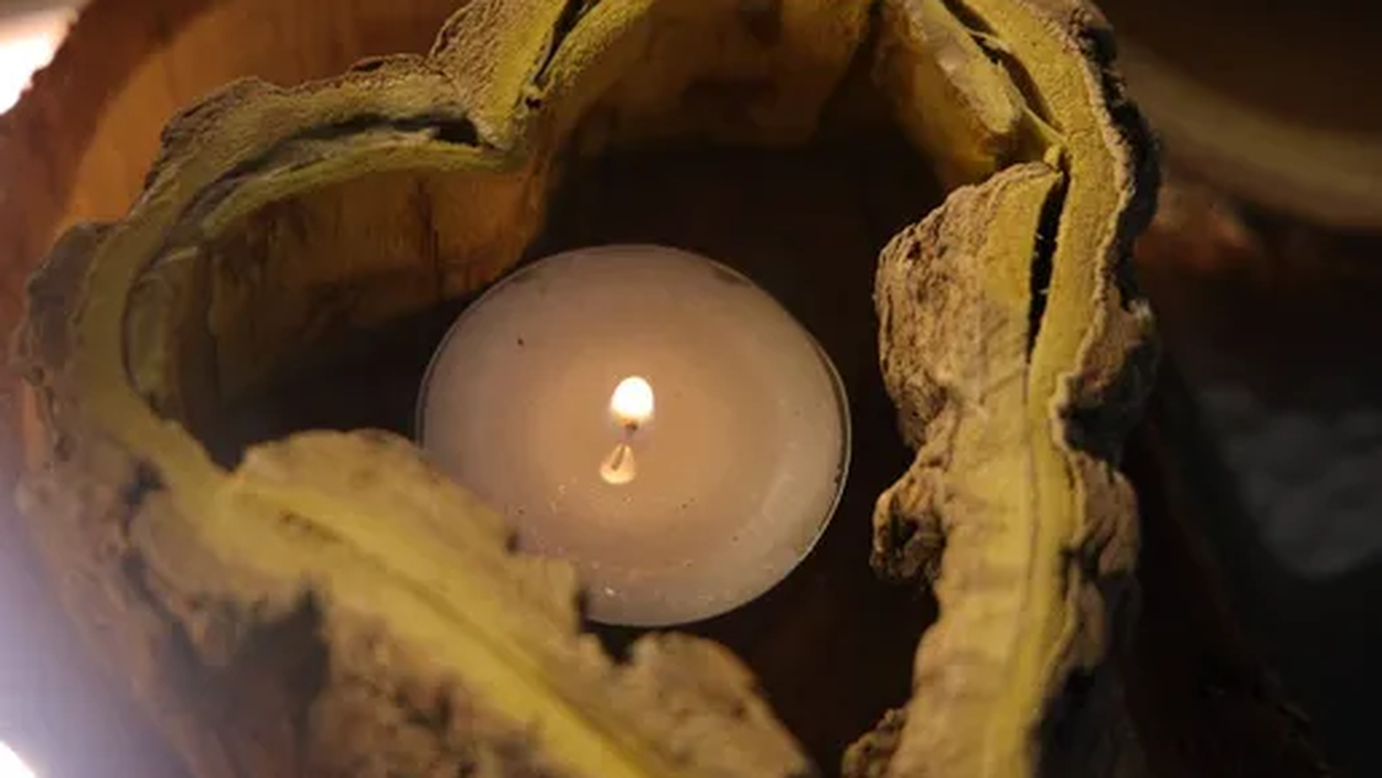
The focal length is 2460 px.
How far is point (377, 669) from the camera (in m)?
0.170
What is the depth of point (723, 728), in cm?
17.1
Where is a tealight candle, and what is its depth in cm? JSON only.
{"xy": [645, 425], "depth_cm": 22.0}
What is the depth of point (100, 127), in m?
0.228
